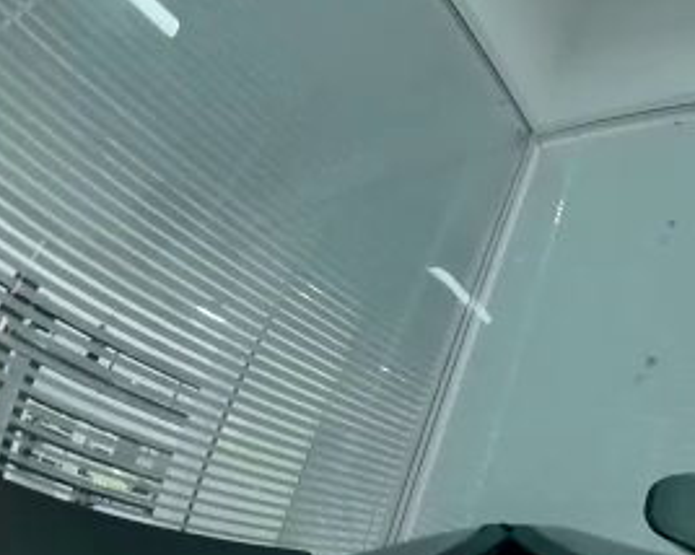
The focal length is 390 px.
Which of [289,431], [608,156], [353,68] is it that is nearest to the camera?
[289,431]

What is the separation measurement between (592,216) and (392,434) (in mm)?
702

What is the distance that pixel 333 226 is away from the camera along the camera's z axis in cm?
74.9

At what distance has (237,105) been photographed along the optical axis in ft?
2.164

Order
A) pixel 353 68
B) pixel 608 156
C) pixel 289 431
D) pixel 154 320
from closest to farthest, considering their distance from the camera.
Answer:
pixel 154 320
pixel 289 431
pixel 353 68
pixel 608 156

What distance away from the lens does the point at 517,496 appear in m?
0.610

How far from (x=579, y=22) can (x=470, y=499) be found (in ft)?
6.131

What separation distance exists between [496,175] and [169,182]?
0.786 m

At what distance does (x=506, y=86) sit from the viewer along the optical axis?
1052 mm

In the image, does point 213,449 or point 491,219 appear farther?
point 491,219

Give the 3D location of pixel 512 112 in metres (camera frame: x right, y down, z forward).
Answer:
(0.451, -0.508, 1.073)

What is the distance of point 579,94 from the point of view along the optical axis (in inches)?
43.29

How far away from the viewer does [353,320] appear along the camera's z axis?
760 millimetres

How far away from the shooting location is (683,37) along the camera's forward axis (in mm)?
897

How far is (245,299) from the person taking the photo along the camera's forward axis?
25.87 inches

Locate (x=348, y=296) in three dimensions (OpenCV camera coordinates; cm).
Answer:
(0.2, 3.6, 75.7)

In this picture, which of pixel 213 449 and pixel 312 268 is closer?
pixel 213 449

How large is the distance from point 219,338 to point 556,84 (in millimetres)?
1329

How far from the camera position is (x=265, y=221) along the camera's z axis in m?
0.681

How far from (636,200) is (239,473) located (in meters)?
0.996

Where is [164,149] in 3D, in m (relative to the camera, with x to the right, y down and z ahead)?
(-0.272, -0.186, 0.599)

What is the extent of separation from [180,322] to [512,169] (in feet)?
3.023

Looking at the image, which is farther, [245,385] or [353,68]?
[353,68]
